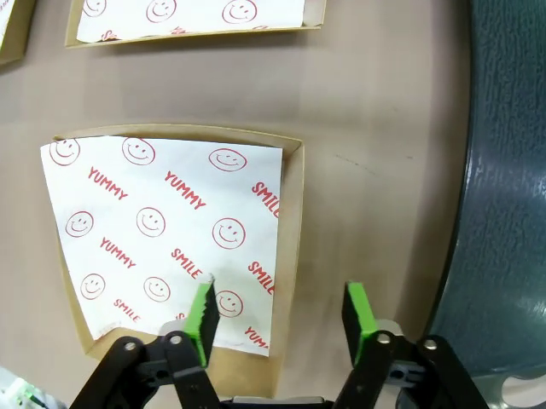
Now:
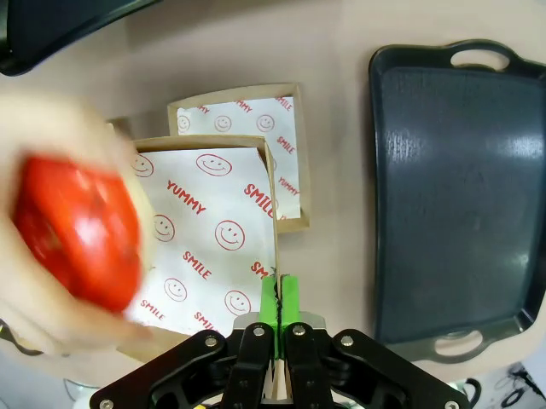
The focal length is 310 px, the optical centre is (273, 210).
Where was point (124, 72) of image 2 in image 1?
out of view
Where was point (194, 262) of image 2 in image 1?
moved
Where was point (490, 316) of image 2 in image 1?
out of view
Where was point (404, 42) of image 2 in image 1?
out of view
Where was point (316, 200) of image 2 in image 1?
[339, 20]
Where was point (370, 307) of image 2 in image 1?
[415, 297]
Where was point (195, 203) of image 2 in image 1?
moved
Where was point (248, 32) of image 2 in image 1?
out of view
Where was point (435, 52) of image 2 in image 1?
out of view
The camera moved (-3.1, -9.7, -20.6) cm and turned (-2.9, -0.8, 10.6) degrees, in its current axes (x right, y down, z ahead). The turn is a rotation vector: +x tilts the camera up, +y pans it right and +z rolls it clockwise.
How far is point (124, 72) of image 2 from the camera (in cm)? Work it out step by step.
In image 1: out of view, so can't triangulate
Depth ≈ 30.3 cm
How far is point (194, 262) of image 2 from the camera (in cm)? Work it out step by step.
In image 1: it moved, so can't triangulate
Depth ≈ 16.2 cm
